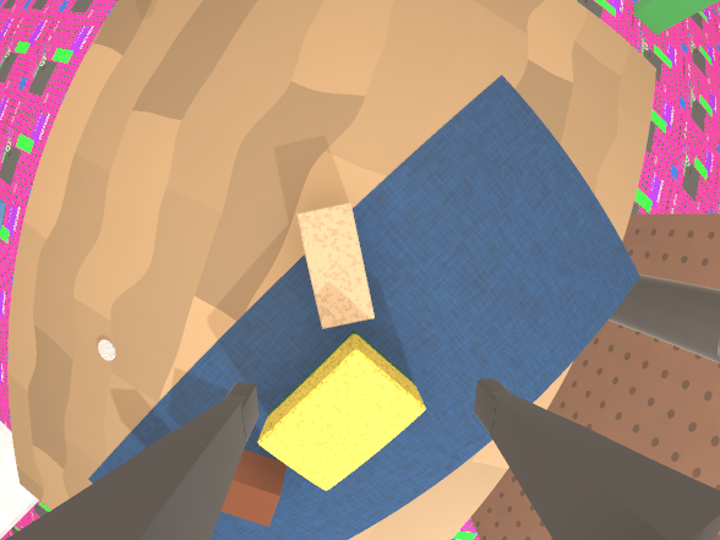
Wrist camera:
<question>Estimate the distance from the camera to the coin at (107,349).
[a] 120 mm [b] 225 mm</question>
<answer>b</answer>
<question>Work out how far the cube at (255,487) is from the camera's viewpoint.
[a] 203 mm [b] 353 mm</question>
<answer>a</answer>
<question>Could you estimate how far the sponge at (342,413) is from the camera?
[a] 92 mm [b] 423 mm [c] 198 mm</question>
<answer>c</answer>
<question>How far from the camera would you say the surface at (632,161) is?
[a] 440 mm [b] 230 mm</question>
<answer>b</answer>
<question>Find the depth of the box at (336,265).
[a] 349 mm [b] 72 mm [c] 206 mm [d] 122 mm</question>
<answer>c</answer>
<question>Which one is closer to the lens, the surface at (421,473) or the surface at (360,86), in this image?
[a] the surface at (360,86) [b] the surface at (421,473)</question>
<answer>a</answer>
